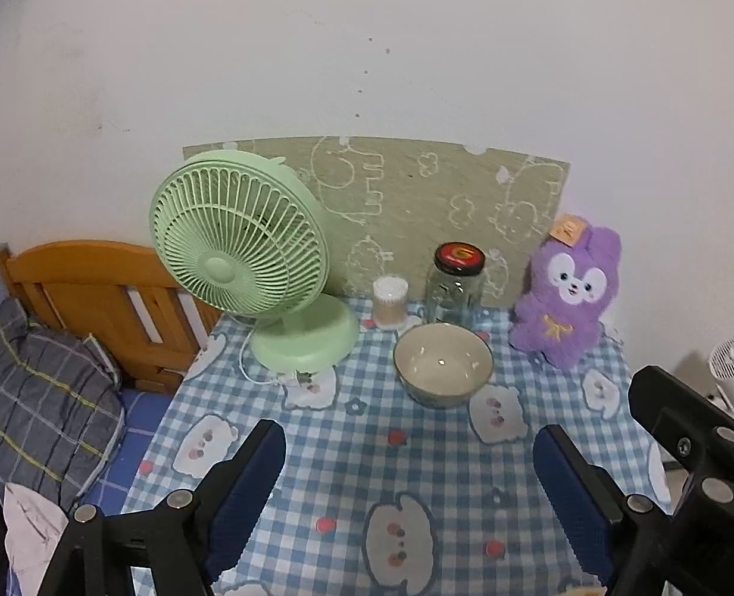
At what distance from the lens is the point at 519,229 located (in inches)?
20.25

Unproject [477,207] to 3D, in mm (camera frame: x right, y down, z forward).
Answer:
(159, -135, 507)

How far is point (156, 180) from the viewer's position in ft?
1.792

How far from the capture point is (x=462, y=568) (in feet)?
0.952

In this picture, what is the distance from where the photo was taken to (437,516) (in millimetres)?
342

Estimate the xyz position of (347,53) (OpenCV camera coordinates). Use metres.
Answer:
(-0.034, -0.318, 0.400)

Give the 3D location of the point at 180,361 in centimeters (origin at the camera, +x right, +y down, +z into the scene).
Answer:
(-46.9, 14.8, 81.8)

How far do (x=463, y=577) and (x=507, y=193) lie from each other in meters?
0.493

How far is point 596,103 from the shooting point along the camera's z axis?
14.57 inches

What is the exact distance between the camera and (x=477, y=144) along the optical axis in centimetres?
45.1

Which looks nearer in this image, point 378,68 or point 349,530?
point 349,530

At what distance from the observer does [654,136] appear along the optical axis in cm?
36.7

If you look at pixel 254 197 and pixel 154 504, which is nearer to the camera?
pixel 254 197

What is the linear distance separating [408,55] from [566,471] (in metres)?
0.473

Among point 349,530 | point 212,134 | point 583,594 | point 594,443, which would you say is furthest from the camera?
point 212,134

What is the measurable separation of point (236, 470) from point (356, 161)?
47.4 cm

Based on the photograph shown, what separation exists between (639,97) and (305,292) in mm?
515

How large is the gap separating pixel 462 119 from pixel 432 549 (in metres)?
0.518

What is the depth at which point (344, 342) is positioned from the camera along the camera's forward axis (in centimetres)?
53.9

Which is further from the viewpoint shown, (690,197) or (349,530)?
(690,197)

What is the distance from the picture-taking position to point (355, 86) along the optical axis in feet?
1.399

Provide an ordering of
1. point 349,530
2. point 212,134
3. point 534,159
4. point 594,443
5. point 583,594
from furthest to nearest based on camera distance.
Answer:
point 212,134
point 534,159
point 594,443
point 349,530
point 583,594

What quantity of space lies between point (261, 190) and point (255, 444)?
0.854 ft
